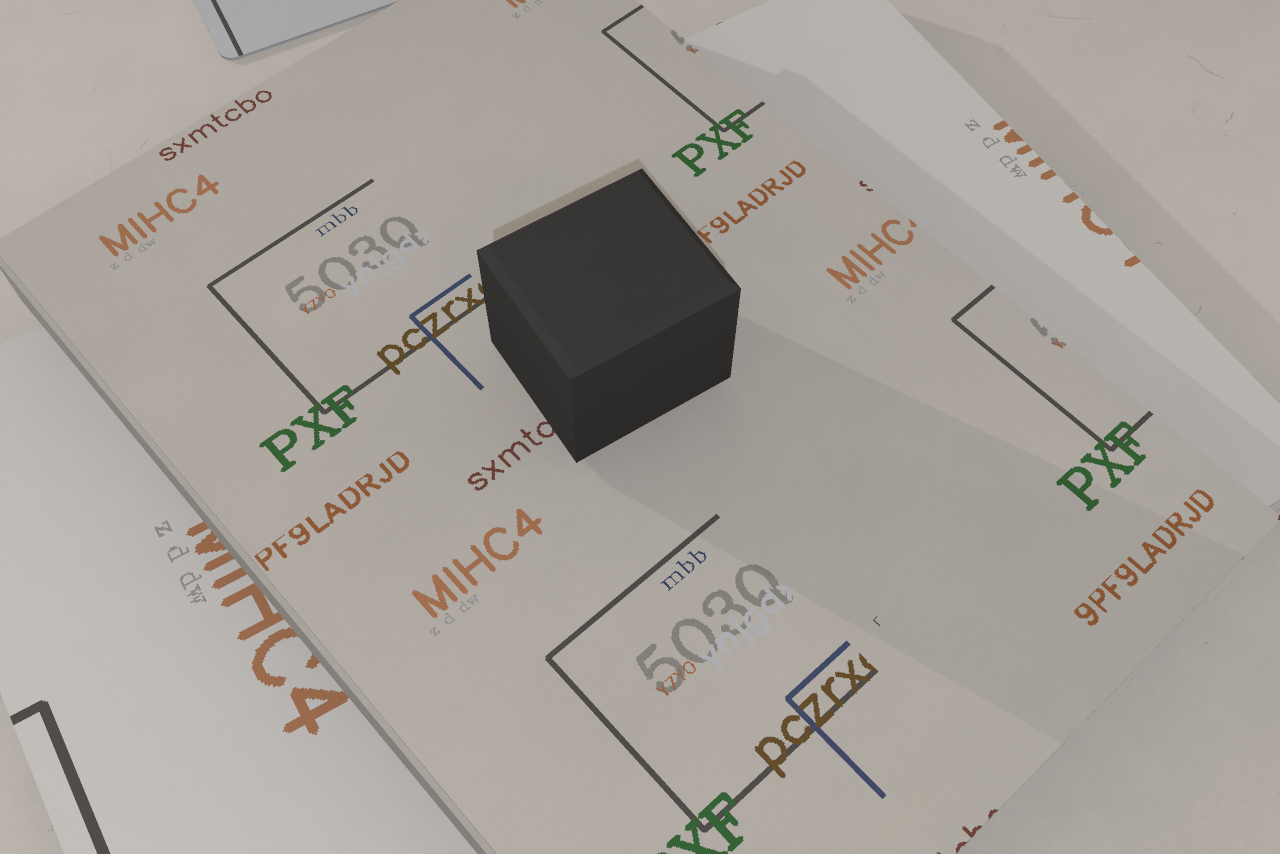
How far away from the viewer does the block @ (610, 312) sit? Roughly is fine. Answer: 204 mm
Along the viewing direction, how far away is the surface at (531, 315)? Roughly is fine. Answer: 205 mm
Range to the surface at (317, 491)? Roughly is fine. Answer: 221 mm
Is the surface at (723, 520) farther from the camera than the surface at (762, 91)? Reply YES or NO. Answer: NO
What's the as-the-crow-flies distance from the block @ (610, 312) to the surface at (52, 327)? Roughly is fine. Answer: 103 mm
